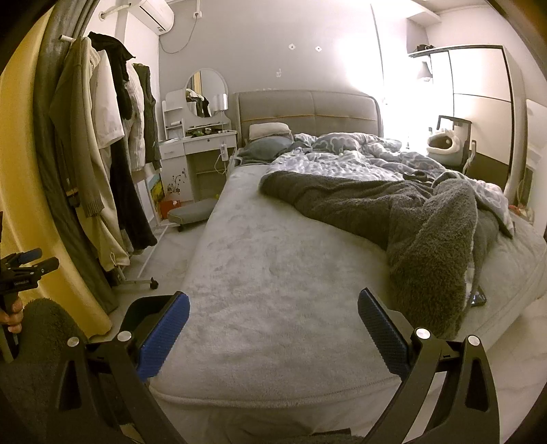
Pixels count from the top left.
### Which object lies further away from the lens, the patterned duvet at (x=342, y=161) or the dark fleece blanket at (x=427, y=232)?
I'd go with the patterned duvet.

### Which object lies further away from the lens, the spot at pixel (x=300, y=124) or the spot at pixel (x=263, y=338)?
I'd go with the spot at pixel (x=300, y=124).

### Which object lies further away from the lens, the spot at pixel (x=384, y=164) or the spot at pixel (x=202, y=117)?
I'd go with the spot at pixel (x=202, y=117).

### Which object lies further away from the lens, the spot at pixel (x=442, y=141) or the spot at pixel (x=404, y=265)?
I'd go with the spot at pixel (x=442, y=141).

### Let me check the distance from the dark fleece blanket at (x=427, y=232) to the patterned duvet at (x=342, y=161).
I get 102.3 centimeters.

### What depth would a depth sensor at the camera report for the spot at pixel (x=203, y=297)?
It's 34.5 centimeters away.

